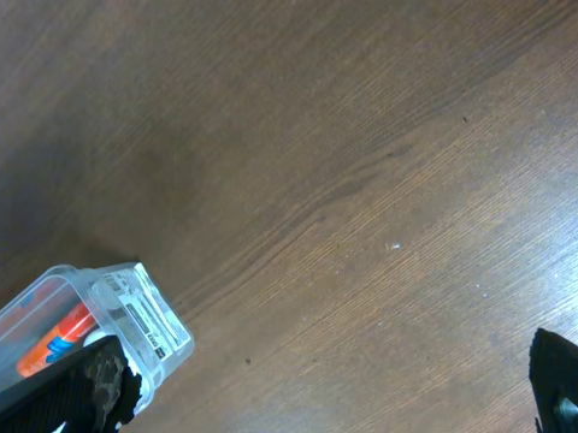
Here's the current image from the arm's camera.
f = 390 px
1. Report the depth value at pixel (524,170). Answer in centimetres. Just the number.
31.2
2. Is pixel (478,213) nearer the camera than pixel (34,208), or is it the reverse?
pixel (478,213)
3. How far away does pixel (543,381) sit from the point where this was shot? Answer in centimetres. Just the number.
7.9
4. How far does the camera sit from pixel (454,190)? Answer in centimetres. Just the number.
32.7
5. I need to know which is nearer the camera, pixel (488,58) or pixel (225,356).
pixel (488,58)
